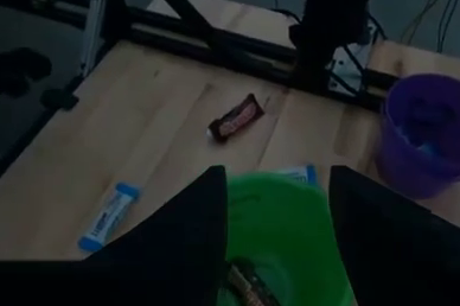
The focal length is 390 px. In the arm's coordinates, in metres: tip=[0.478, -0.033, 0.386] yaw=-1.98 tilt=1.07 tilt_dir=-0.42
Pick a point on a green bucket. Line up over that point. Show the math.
Green bucket: at (280, 220)
Going straight down, the gripper lands: below the picture
Gap right in the picture ≈ 0.033 m
Gap up in the picture ≈ 0.137 m
Picture right, in the arm's axes = (cos(yaw), sin(yaw)) = (cos(-1.98), sin(-1.98)) = (-0.398, -0.917)
Picture up, in the arm's axes = (-sin(yaw), cos(yaw)) = (0.917, -0.398)
Move = gap right × picture right + gap up × picture up = 0.033 × (-0.398, -0.917) + 0.137 × (0.917, -0.398) = (0.112, -0.085) m
Target = tip + move = (0.478, -0.033) + (0.112, -0.085) = (0.590, -0.118) m
Distance to move = √(0.112² + (-0.085)²) = 0.141 m
Lined up to begin with (within 0.02 m)? 0.141 ≥ 0.02, so no
